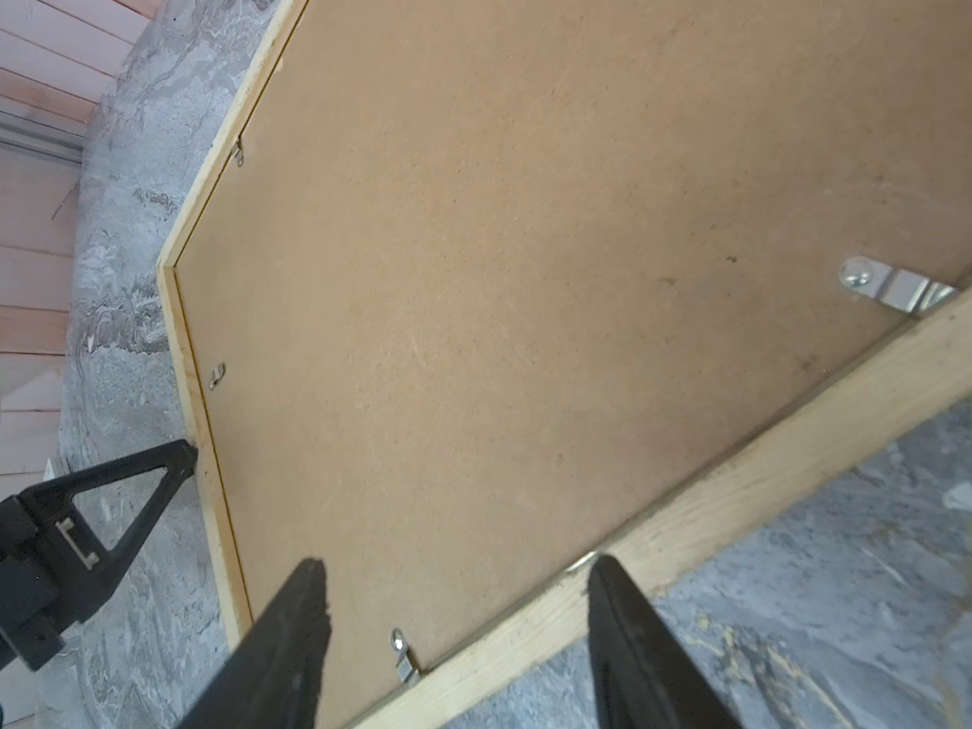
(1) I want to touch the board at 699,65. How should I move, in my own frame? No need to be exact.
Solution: The fingertips need to go 3 inches to the right, 3 inches up and 4 inches forward.
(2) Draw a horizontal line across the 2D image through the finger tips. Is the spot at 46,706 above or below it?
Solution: In the 2D image, the spot at 46,706 is below the finger tips.
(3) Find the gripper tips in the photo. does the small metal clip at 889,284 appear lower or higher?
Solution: The small metal clip at 889,284 is higher in the photo.
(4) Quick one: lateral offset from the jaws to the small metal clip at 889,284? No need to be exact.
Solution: 4 inches to the right to line up with the small metal clip at 889,284.
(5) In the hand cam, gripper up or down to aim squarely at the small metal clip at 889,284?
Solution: In the picture, up.
